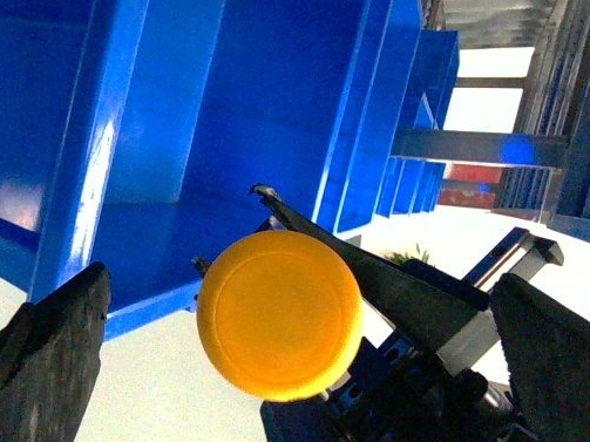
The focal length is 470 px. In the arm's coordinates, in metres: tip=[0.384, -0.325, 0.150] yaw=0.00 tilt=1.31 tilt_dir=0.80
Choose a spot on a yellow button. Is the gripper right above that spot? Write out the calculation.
Yellow button: pixel (279, 301)
Spot straight below the gripper: (224, 277)
Offset right in the picture ≈ 0.007 m
Offset up in the picture ≈ -0.005 m
Picture right, in the arm's axes = (cos(yaw), sin(yaw)) = (cos(0.00), sin(0.00)) = (1.000, 0.000)
Picture up, in the arm's axes = (-sin(yaw), cos(yaw)) = (0.000, 1.000)
Move = offset right × picture right + offset up × picture up = 0.007 × (1.000, 0.000) + (-0.005) × (0.000, 1.000) = (0.007, -0.005) m
Target = tip + move = (0.384, -0.325) + (0.007, -0.005) = (0.391, -0.330) m
Distance to move = √(0.007² + (-0.005)²) = 0.009 m
Lined up (within 0.02 m)? 0.009 < 0.02, so yes
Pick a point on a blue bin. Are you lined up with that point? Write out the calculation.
Blue bin: pixel (115, 77)
Spot straight below the gripper: (224, 277)
Offset right in the picture ≈ 0.046 m (measured in the arm's xy plane; from this camera angle, the point appears left of the landing spot)
Offset up in the picture ≈ 0.082 m
Picture right, in the arm's axes = (cos(yaw), sin(yaw)) = (cos(0.00), sin(0.00)) = (1.000, 0.000)
Picture up, in the arm's axes = (-sin(yaw), cos(yaw)) = (0.000, 1.000)
Move = offset right × picture right + offset up × picture up = 0.046 × (1.000, 0.000) + 0.082 × (0.000, 1.000) = (0.046, 0.082) m
Target = tip + move = (0.384, -0.325) + (0.046, 0.082) = (0.430, -0.243) m
Distance to move = √(0.046² + 0.082²) = 0.094 m
Lined up (within 0.02 m)? 0.094 ≥ 0.02, so no
